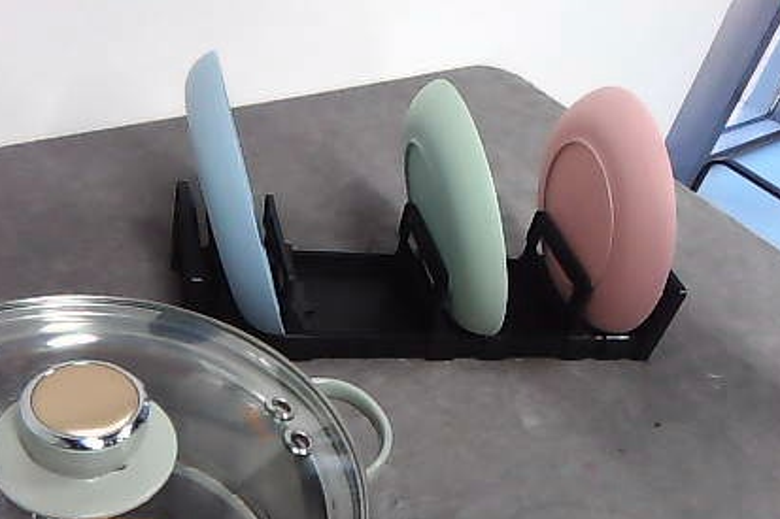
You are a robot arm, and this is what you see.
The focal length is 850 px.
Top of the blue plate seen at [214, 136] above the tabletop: 7.7 inches
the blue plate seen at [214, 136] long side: 7.1 inches
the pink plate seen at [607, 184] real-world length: 6.8 inches
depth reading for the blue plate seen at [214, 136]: 20.7 inches
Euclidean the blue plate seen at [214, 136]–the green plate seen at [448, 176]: 6.3 inches
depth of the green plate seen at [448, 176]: 23.3 inches
